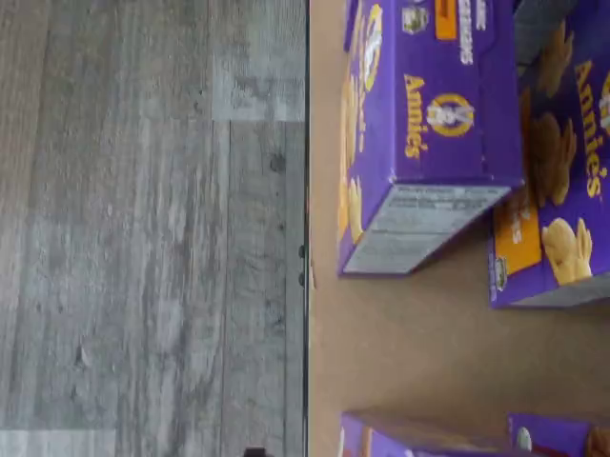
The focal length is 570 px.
Q1. Which of pixel (167, 195) and pixel (408, 273) is at the front, depth-wise?
A1. pixel (408, 273)

Q2. Which of pixel (139, 129) and pixel (418, 282) is at the front, depth-wise?
A2. pixel (418, 282)

Q3. Which of pixel (459, 26) and pixel (25, 108) is at the front, depth-wise?
A3. pixel (459, 26)

Q4. Tell me the distance between the camera and pixel (59, 268). Measure in mm. A rough figure will do. Number only.
A4. 447

